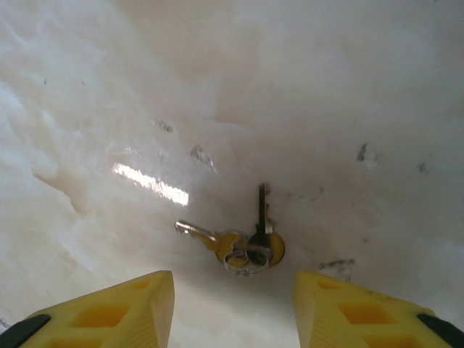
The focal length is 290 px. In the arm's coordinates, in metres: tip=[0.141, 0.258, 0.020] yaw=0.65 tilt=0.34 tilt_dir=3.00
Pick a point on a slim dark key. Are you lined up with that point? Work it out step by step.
Slim dark key: at (261, 206)
Spot straight below the gripper: (242, 264)
Offset right in the image ≈ 0.006 m
Offset up in the image ≈ 0.023 m
Image right, in the arm's axes = (cos(yaw), sin(yaw)) = (cos(0.65), sin(0.65)) = (0.796, 0.605)
Image up, in the arm's axes = (-sin(yaw), cos(yaw)) = (-0.605, 0.796)
Move = offset right · image right + offset up · image up = 0.006 · (0.796, 0.605) + 0.023 · (-0.605, 0.796) = (-0.009, 0.022) m
New position = tip + move = (0.141, 0.258) + (-0.009, 0.022) = (0.132, 0.280) m
Length of the move = √((-0.009)² + 0.022²) = 0.024 m
Lined up (within 0.02 m)? 0.024 ≥ 0.02, so no
